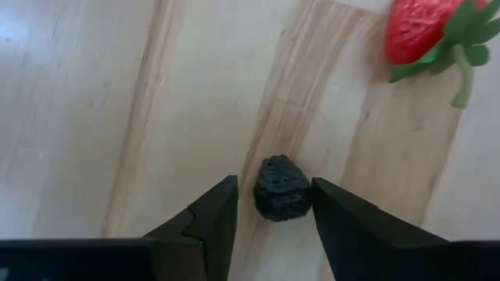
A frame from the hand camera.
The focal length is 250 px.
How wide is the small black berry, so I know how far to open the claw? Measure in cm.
Approximately 2.2cm.
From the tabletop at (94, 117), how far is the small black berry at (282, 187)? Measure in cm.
Approximately 8.8cm.
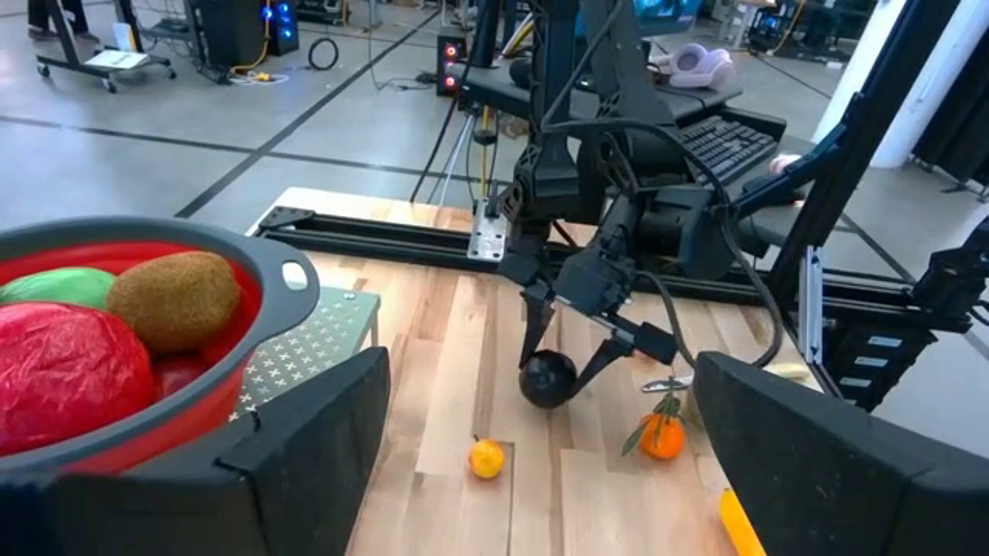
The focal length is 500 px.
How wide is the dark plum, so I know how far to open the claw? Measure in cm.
Approximately 5.5cm.
